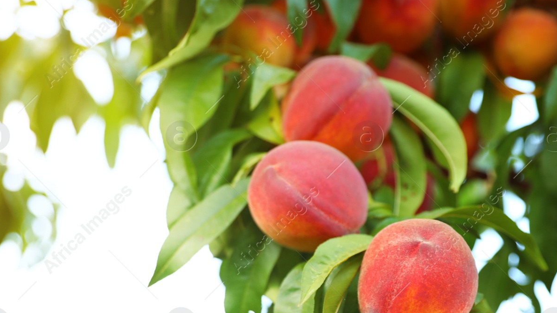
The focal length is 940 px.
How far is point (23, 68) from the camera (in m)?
1.013
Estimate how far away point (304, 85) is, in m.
0.699
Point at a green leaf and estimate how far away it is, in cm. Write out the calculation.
Pixel: (188, 114)
Opposite edges: (175, 185), (198, 59)
Span in the image = sqrt((198 - 175)**2 + (185 - 59)**2) = 128 px
Real span ~ 9.5 cm
Distance = focal length * real span / span in the image = 940 * 9.5 / 128 = 69.8 cm
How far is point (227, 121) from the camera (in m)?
0.741
